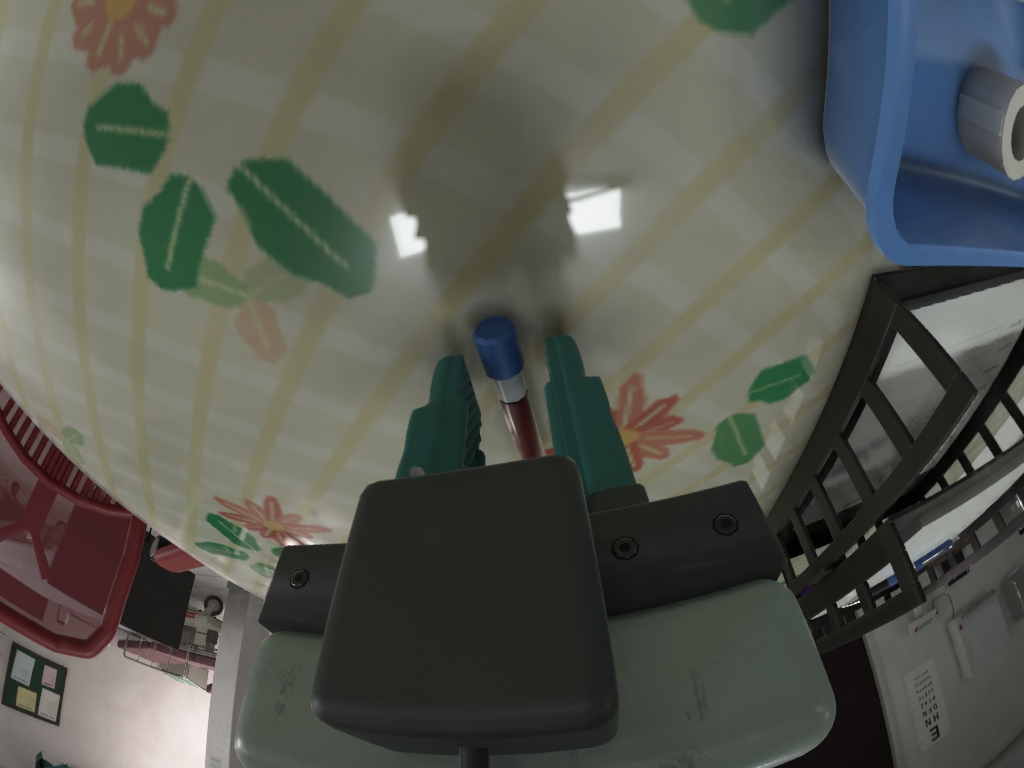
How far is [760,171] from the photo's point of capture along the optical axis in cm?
11.4

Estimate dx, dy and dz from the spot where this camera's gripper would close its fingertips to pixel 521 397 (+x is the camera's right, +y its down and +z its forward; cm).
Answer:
(0.4, 0.8, 0.6)

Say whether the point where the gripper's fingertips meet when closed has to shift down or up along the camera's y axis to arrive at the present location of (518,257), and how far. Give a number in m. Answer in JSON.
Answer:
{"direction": "up", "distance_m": 0.039}

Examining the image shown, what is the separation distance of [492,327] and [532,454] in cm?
7.0

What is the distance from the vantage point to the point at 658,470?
0.234 metres

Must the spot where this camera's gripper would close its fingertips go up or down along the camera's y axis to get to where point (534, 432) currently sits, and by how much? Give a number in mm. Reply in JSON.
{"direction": "down", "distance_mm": 23}

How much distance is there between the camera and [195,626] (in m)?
2.931

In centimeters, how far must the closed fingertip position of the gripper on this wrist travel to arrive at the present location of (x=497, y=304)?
2.8

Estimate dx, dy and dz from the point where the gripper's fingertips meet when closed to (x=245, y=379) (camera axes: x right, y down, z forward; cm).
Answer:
(-11.7, 0.1, 0.5)

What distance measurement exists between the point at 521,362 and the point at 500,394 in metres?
0.017

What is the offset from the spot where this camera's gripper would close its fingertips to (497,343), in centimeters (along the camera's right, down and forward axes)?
(-0.4, -1.1, -1.7)

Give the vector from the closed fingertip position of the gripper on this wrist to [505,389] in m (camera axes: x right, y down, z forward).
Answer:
(-0.002, 0.005, 0.001)

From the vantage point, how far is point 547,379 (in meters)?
0.176

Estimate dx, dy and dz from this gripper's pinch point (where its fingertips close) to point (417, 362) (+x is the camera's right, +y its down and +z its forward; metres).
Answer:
(-0.037, -0.006, 0.006)

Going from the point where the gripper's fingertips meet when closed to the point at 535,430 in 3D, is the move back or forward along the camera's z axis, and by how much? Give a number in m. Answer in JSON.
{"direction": "forward", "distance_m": 0.025}

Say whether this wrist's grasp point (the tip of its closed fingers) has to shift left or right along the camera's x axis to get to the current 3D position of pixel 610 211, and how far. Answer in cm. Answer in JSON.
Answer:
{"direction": "right", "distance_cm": 3.2}

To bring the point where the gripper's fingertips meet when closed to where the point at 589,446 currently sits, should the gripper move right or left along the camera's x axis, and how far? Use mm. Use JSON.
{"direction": "right", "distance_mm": 19}

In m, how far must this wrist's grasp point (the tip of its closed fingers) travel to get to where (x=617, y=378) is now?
0.049

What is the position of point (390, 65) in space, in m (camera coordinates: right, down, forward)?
(-0.032, -0.085, 0.089)
